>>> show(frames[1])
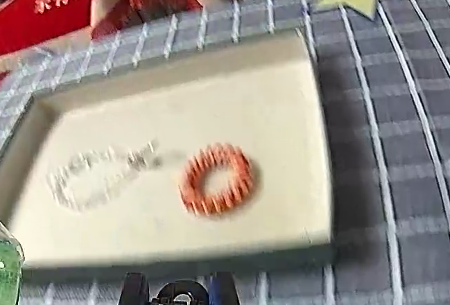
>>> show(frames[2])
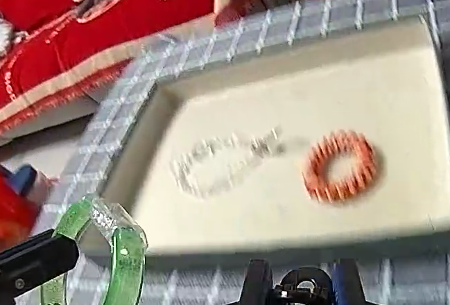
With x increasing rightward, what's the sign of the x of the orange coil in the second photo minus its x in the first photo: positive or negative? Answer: positive
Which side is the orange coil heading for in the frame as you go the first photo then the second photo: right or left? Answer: right
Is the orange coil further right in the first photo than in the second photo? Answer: no
